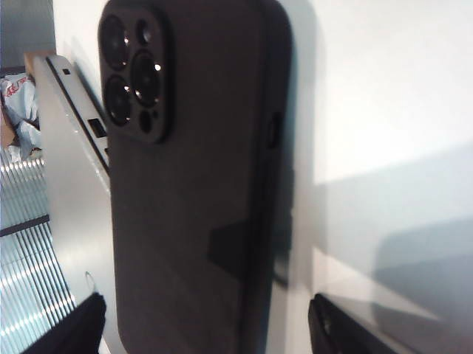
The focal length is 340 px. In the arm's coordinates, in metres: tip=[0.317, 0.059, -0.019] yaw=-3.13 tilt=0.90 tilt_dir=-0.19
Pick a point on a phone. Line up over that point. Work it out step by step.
Phone: at (194, 70)
Going straight down, the gripper lands at: (238, 291)
Offset right in the picture ~ -0.020 m
Offset up in the picture ~ 0.062 m
Picture right, in the arm's axes = (cos(yaw), sin(yaw)) = (cos(-3.13), sin(-3.13)) = (-1.000, -0.012)
Picture up, in the arm's axes = (-sin(yaw), cos(yaw)) = (0.012, -1.000)
Move = offset right * picture right + offset up * picture up = -0.020 * (-1.000, -0.012) + 0.062 * (0.012, -1.000) = (0.021, -0.062) m
Target = tip + move = (0.317, 0.059) + (0.021, -0.062) = (0.338, -0.003) m
Length of the move = sqrt(0.021**2 + (-0.062)**2) = 0.065 m
Already lined up (within 0.02 m)? 0.065 >= 0.02, so no
